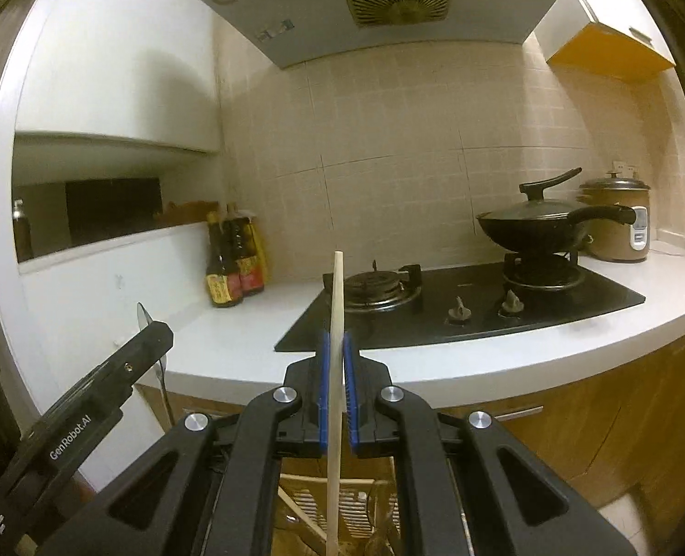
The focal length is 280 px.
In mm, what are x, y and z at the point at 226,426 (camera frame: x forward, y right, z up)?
(68, -33, -42)

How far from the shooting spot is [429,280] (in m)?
0.69

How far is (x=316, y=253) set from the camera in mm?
929

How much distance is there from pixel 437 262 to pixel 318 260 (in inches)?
15.27

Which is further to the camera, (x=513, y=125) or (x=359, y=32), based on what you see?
(x=513, y=125)

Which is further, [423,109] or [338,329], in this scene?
[423,109]

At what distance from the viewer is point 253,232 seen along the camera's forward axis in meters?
0.88

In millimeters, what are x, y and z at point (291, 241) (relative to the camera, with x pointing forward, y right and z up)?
(934, -172, 123)

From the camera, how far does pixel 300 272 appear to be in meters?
0.95

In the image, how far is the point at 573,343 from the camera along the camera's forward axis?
29.5 cm

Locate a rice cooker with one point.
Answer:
(614, 228)

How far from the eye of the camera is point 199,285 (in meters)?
0.75

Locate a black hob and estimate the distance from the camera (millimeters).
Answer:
(467, 312), 436 millimeters

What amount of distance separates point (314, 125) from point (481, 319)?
29.89 inches

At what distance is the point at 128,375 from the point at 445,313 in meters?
0.48

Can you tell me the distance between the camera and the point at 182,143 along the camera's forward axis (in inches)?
26.99

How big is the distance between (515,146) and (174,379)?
1089 mm

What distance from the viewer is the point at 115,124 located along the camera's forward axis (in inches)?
16.89

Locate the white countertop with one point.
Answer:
(255,340)

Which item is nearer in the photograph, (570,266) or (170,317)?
(570,266)
